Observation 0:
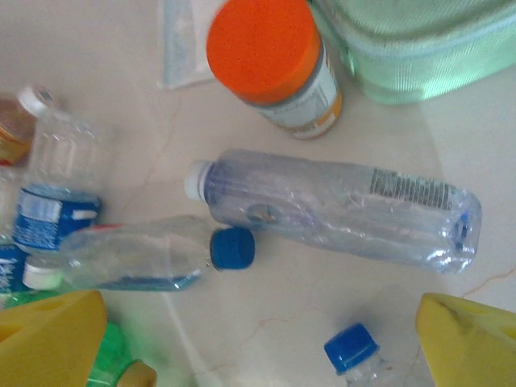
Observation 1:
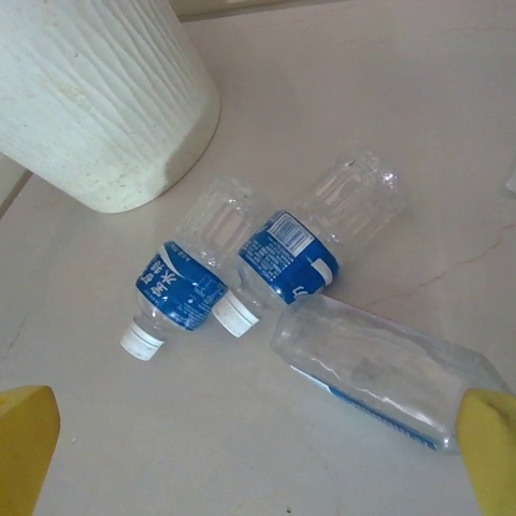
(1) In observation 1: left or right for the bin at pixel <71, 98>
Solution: left
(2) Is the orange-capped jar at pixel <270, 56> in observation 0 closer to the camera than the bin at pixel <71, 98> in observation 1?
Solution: yes
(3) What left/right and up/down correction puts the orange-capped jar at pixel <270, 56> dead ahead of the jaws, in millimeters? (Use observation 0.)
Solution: 4 mm right, then 64 mm up
